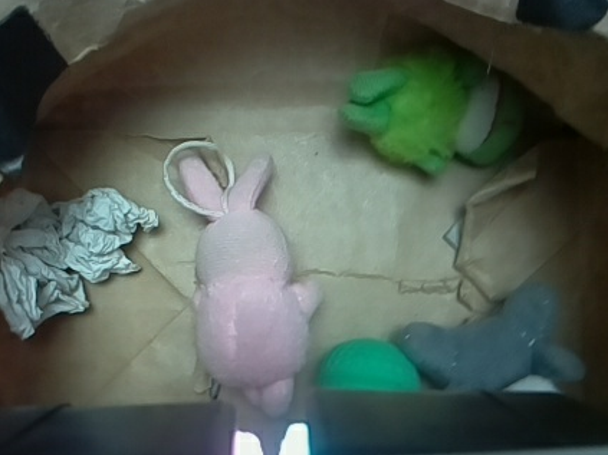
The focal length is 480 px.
Q: How long would a straight line from the spot at pixel 305,254 to the spot at pixel 324,271 be in centimetres? Tell me briefly.
A: approx 1.0 centimetres
Q: In this picture, how far from the camera is the spot at pixel 324,271 in centimetres? Answer in a sentence.
A: I'd estimate 19.0 centimetres.
Q: What's the spatial distance between the spot at pixel 293,217 and the spot at pixel 184,310 in centimetres? Tell me briefly.
A: About 5.8 centimetres.
Q: What is the distance between the camera and the spot at pixel 184,310 in centimetres? Tell me briefly.
A: Around 18.7 centimetres.
Q: Give me the range from the camera to the spot at pixel 293,217. Use centimetres. Tell me briefly.
A: Maybe 19.0 centimetres.
Q: Give me the depth of the spot at pixel 305,254. Use centimetres. Answer in a sentence.
A: That's 18.9 centimetres.
